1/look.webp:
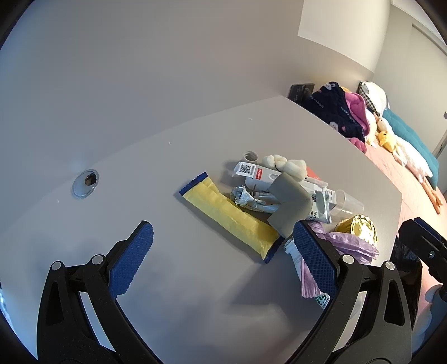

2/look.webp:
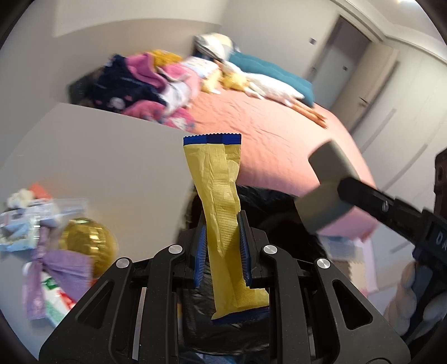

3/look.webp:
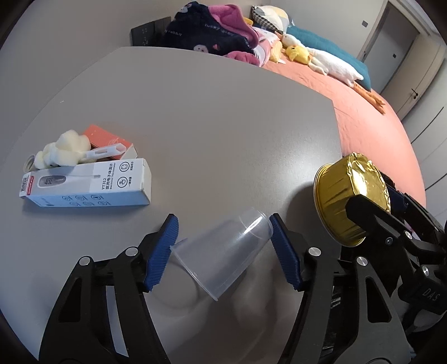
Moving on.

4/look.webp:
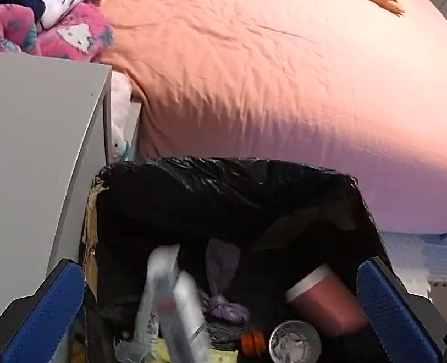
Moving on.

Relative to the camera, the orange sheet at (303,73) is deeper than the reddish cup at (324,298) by 14 inches.
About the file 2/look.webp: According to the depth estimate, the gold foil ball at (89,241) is 6 inches from the camera.
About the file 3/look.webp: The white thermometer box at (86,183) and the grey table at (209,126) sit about 5 inches from each other.
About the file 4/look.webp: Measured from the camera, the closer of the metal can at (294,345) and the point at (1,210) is the point at (1,210).
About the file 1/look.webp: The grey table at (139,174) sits 10 inches from the camera.
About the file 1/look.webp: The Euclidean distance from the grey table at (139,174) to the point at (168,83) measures 6 inches.
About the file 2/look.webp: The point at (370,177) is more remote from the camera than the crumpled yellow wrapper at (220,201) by 38 inches.
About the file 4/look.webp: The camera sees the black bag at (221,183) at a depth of 15 inches.
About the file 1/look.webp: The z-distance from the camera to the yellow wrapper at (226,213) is 8 inches.
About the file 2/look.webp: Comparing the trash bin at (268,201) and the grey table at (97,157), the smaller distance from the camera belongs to the grey table.
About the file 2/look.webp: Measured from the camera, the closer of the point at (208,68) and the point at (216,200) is the point at (216,200).
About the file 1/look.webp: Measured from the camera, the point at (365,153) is 17 inches away.
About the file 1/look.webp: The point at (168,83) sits 10 inches from the camera.
